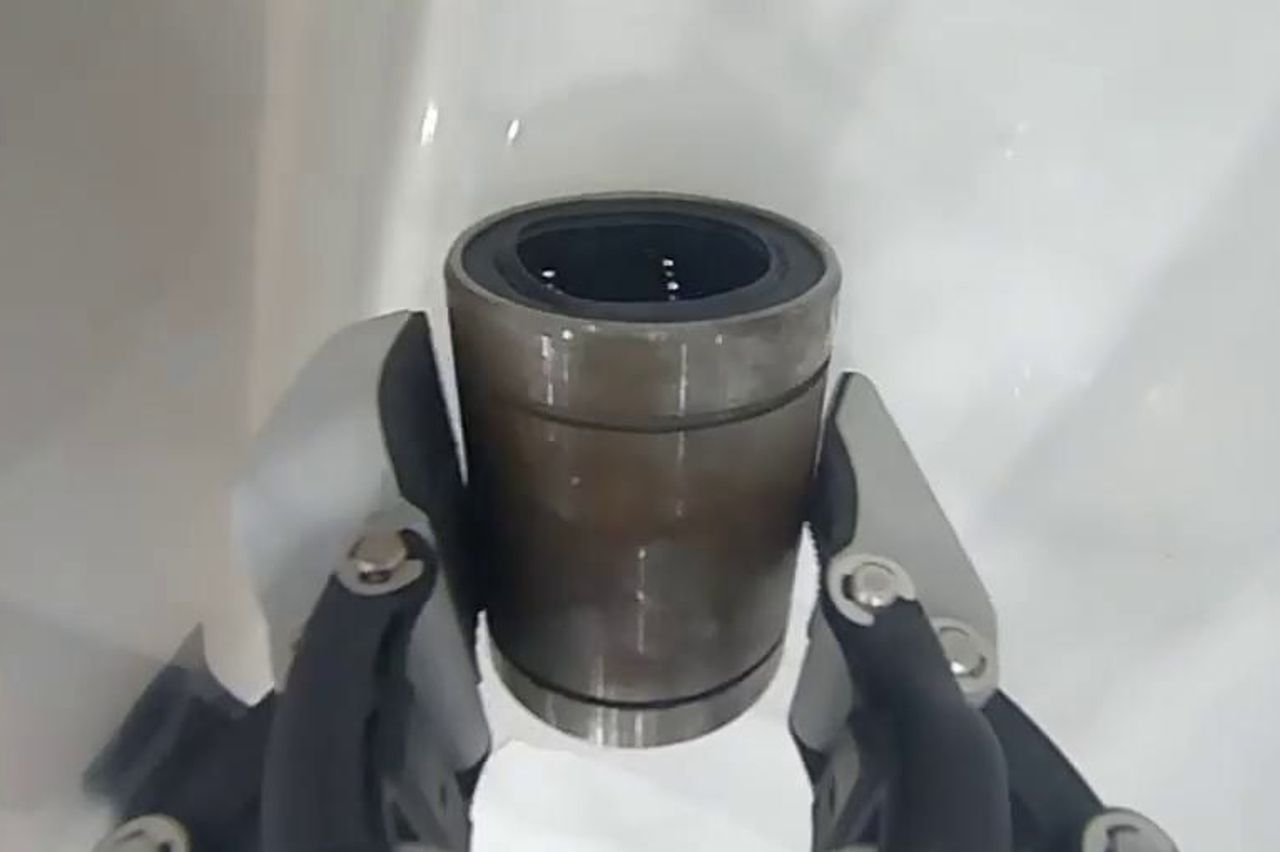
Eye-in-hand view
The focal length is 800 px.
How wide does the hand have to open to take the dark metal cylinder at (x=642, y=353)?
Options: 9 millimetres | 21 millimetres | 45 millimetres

45 millimetres

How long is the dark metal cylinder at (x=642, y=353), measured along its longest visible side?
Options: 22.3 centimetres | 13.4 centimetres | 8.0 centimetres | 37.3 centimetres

8.0 centimetres

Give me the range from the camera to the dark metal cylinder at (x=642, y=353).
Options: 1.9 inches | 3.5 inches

3.5 inches

